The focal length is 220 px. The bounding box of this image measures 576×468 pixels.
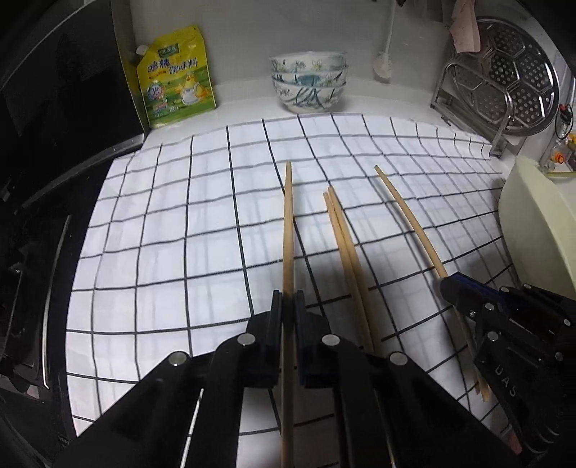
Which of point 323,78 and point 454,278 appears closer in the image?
point 454,278

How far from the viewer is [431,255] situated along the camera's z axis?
6.07 inches

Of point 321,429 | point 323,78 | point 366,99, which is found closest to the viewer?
point 321,429

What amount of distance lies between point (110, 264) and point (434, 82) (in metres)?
0.735

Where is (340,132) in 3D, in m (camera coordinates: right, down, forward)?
(0.071, -0.145, 0.261)

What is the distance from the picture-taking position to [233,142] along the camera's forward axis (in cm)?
24.3

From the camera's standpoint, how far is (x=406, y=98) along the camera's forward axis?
0.400 m

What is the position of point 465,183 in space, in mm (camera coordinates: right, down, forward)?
(261, -85, 237)

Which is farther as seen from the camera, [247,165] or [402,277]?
[247,165]

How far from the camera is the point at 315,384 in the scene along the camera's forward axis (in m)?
0.066

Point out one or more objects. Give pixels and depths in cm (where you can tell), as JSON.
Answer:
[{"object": "checked cloth", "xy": [173, 230], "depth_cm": 17.9}, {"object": "perforated steamer plate", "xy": [504, 76]}, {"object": "yellow-green refill pouch", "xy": [175, 77], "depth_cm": 26.2}]

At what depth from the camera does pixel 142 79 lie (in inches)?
9.27

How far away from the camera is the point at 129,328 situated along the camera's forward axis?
0.422ft

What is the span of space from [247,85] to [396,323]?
426 mm

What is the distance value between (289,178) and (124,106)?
302mm

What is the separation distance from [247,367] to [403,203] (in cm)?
19.1

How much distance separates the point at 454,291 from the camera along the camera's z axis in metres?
0.119

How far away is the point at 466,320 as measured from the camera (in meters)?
0.120
